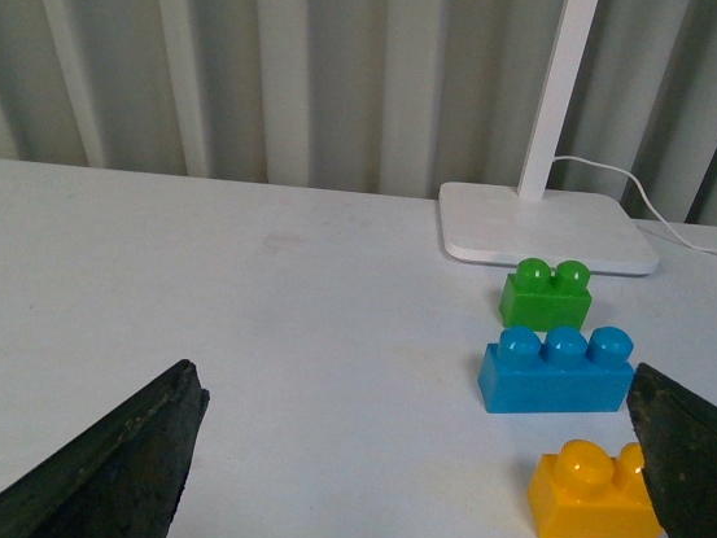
Pixel (117, 314) — depth? (Unit: inches) Answer in JSON.
Answer: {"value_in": 16.4}
Compute the depth of pixel (384, 511) in camera coordinates. (Unit: inches) Answer in JSON.
Answer: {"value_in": 11.0}
Which one is farther, camera-wise: pixel (538, 97) or pixel (480, 473)? Answer in JSON.
Answer: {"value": "pixel (538, 97)"}
So how far is pixel (117, 314) from pixel (676, 389)? (Unit: inches) Answer in JSON.
Answer: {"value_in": 16.3}
Give me the depth of pixel (616, 249). (Unit: inches) Answer in JSON.
Answer: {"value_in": 20.3}
How far back from the lens is pixel (366, 61)? (Unit: inches) Answer in JSON.
Answer: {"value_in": 23.7}
What's the depth to pixel (676, 389)? (Unit: inches) Answer in JSON.
Answer: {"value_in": 3.5}
